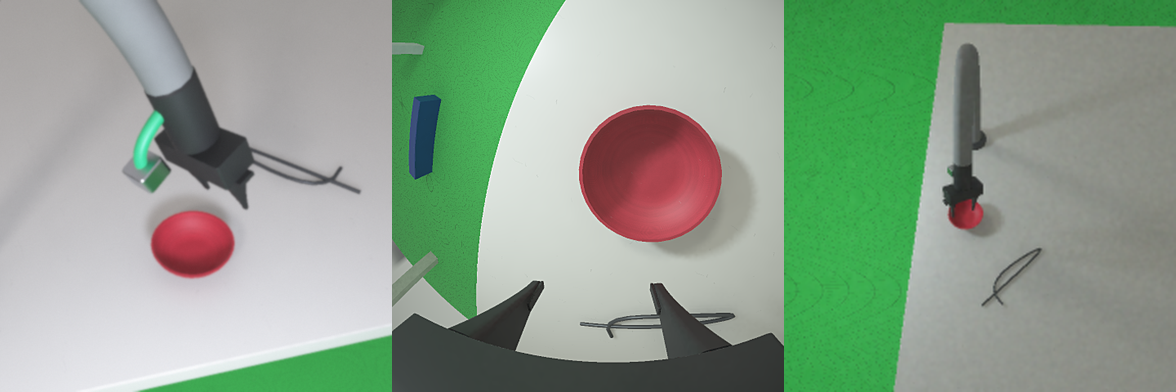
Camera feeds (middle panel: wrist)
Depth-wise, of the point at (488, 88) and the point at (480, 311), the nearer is the point at (480, 311).
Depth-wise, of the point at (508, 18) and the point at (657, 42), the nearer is the point at (657, 42).
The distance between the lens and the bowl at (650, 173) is 172 millimeters.
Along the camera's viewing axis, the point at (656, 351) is 297 millimeters out.
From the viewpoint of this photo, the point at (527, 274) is 292 millimeters away.
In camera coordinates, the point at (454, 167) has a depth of 1478 millimeters.
